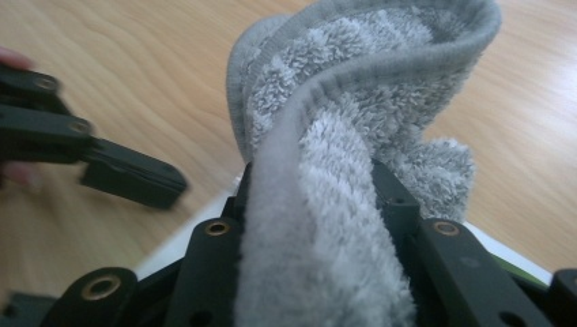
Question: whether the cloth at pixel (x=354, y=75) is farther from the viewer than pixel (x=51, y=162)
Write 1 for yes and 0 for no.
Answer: 0

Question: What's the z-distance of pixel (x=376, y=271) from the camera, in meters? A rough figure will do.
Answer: About 0.06 m.

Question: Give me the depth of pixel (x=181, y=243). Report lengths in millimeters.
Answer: About 136 mm.

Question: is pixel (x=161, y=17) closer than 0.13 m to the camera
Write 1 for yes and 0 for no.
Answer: 0

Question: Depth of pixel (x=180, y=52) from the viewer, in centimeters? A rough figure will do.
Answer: About 21 cm.

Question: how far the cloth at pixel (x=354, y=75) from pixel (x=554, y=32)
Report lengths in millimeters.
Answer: About 234 mm.

